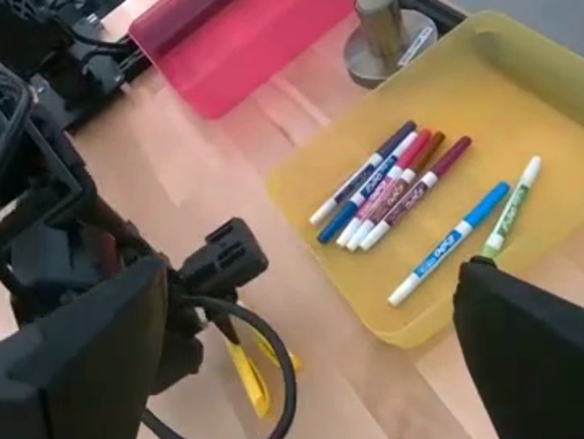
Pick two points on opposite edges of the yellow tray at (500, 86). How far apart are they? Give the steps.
True span ≈ 19.6 cm
Edges: (406, 69), (546, 252)
Span in pixels = √((546 - 406)² + (252 - 69)²) = 230 px
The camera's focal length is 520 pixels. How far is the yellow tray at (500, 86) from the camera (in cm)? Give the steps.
Depth = focal length × true span / span in pixels = 520 × 19.6 / 230 = 44.3 cm
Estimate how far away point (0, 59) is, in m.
0.606
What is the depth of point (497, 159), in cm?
45.1
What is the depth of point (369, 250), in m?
0.458
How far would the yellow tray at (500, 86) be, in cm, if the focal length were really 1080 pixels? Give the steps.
Depth = focal length × true span / span in pixels = 1080 × 19.6 / 230 = 92.0 cm
